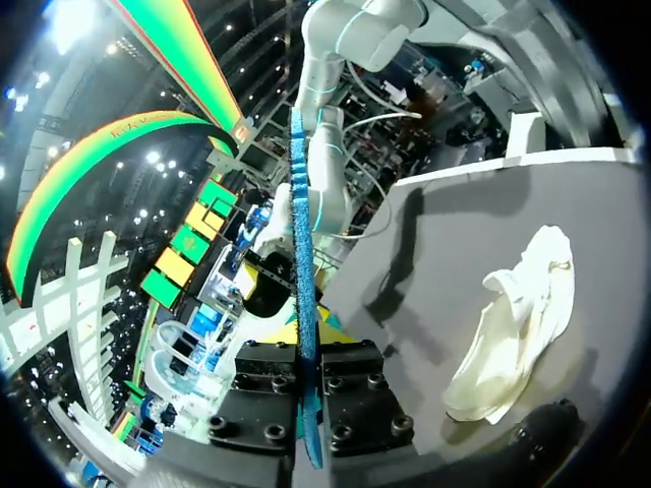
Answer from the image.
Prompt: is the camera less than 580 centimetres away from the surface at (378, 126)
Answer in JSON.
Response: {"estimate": true}

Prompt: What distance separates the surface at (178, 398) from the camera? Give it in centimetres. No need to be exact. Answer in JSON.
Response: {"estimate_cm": 384}

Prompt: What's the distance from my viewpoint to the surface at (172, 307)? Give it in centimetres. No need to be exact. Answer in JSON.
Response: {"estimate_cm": 582}

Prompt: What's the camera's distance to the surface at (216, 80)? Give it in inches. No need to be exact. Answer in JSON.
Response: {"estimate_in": 136}

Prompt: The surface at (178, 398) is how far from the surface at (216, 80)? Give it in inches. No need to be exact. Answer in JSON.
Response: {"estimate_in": 322}

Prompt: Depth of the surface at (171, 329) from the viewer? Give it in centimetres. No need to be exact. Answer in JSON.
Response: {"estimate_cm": 499}

